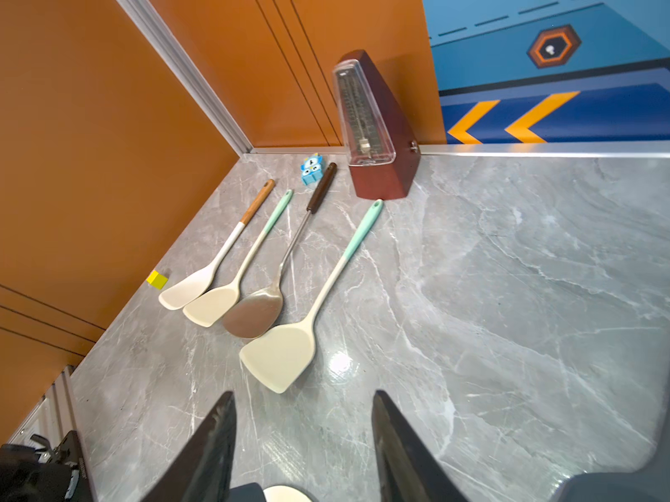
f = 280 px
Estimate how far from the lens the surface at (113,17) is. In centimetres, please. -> around 56.7 centimetres
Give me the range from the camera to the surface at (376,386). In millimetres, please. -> around 334 millimetres
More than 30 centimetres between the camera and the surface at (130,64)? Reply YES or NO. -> YES
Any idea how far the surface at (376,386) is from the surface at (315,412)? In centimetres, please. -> around 8.1 centimetres
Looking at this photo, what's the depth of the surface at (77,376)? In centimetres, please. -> around 59.0 centimetres
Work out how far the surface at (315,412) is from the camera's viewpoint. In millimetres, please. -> around 345 millimetres
